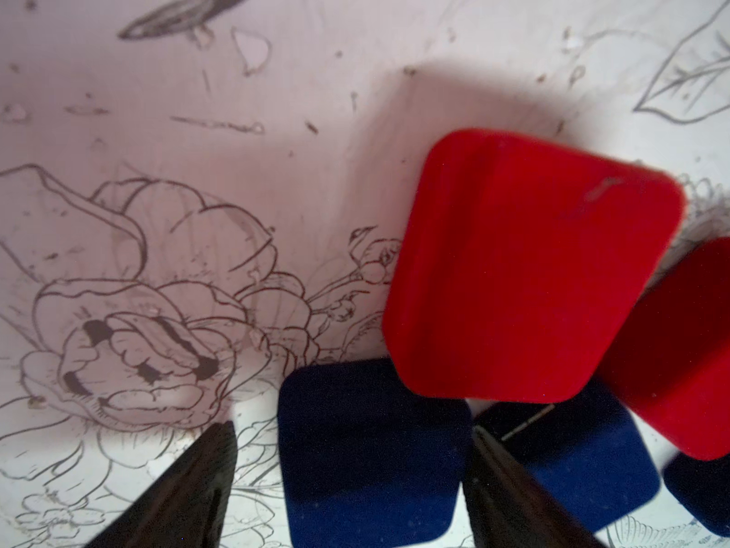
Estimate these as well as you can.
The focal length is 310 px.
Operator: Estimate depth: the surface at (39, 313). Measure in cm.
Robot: Depth: 7.3 cm.
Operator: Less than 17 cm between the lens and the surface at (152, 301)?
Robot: Yes.
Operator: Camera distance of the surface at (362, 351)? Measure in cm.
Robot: About 9.7 cm.
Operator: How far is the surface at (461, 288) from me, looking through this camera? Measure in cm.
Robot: It's roughly 6.7 cm from the lens.
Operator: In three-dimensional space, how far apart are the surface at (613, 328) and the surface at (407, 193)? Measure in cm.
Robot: That's roughly 5.7 cm.
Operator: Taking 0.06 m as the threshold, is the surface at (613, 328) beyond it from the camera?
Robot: Yes.
